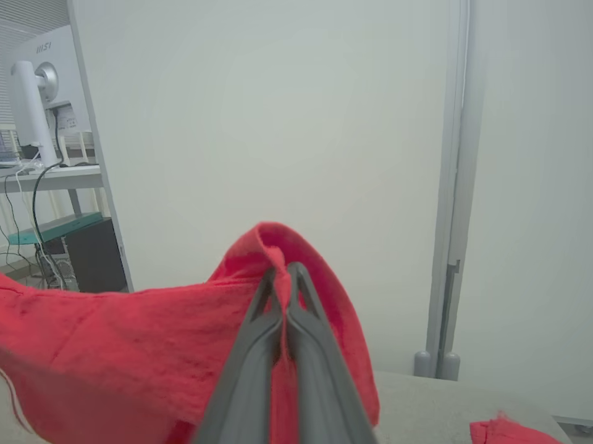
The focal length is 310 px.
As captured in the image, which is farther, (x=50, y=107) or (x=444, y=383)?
(x=50, y=107)

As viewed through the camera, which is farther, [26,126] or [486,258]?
[26,126]

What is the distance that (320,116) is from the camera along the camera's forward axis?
0.72 meters

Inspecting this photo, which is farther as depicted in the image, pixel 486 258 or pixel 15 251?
pixel 15 251

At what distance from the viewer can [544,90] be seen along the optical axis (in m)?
0.60

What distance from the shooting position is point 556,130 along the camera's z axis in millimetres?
604

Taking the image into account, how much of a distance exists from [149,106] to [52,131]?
1.932ft

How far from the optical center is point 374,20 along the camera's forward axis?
25.57 inches

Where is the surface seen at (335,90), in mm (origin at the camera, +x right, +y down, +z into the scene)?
(85, -287, 698)

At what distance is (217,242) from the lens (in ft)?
2.85

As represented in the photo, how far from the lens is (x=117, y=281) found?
1826 millimetres

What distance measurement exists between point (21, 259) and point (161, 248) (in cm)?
194.6

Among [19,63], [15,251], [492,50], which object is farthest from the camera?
[15,251]

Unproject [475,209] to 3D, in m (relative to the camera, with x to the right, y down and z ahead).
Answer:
(0.382, -0.025, 0.674)

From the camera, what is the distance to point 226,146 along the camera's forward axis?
2.614ft

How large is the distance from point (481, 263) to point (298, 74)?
590 millimetres

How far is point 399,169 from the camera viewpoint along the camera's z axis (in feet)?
2.29

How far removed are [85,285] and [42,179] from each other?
726mm

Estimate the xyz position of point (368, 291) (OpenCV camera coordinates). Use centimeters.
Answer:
(18.4, 18.1, 78.1)

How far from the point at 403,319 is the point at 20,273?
2495 millimetres

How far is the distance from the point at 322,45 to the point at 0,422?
0.91m

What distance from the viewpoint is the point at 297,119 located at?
2.407 feet

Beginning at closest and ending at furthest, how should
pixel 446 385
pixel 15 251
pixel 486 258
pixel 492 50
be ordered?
pixel 446 385 < pixel 492 50 < pixel 486 258 < pixel 15 251
